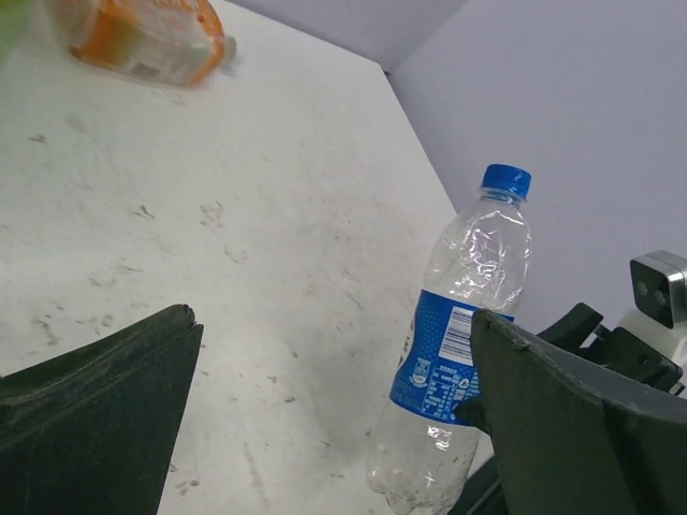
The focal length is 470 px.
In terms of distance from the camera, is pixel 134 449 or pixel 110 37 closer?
pixel 134 449

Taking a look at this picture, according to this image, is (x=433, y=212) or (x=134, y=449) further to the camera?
(x=433, y=212)

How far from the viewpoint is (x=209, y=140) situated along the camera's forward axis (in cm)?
50.1

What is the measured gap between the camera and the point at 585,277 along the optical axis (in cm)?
76.0

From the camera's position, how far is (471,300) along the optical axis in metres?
0.287

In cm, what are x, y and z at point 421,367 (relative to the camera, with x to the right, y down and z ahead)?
(5.0, 7.0, 29.4)

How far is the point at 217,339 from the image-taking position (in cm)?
39.4

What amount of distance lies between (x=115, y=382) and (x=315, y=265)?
42.3 cm

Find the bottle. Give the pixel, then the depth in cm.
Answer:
(458, 344), 28.5 cm

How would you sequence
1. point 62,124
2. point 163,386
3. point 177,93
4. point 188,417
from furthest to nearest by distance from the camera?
point 177,93 > point 62,124 > point 188,417 > point 163,386

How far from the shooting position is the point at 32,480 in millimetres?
73

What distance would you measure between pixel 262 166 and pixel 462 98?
0.510 m

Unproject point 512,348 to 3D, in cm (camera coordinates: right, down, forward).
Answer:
(4.0, 2.2, 10.9)

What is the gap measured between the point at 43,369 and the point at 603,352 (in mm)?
328

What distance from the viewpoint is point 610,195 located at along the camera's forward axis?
0.731 metres

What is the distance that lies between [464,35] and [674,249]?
521mm

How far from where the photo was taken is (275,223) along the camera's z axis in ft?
1.668

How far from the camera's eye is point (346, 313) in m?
0.518
